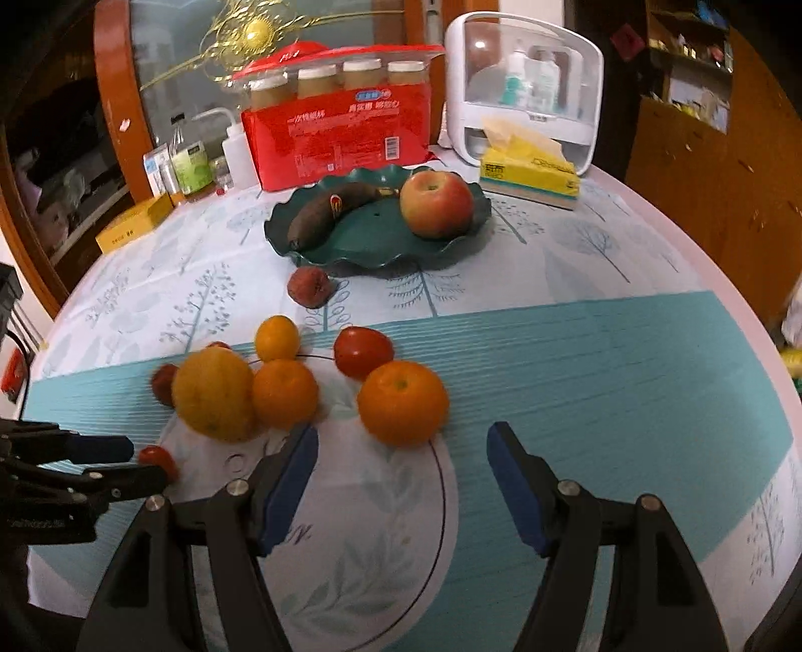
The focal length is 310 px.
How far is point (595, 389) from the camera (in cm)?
17.5
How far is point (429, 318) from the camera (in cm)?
22.2
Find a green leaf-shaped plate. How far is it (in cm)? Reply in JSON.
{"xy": [351, 241], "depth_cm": 28.7}
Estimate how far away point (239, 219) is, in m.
0.368
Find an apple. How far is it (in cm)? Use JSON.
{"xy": [436, 203], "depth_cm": 24.3}
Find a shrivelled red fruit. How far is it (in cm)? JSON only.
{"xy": [309, 286], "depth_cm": 21.9}
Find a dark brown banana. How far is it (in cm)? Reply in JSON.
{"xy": [326, 211], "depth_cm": 28.7}
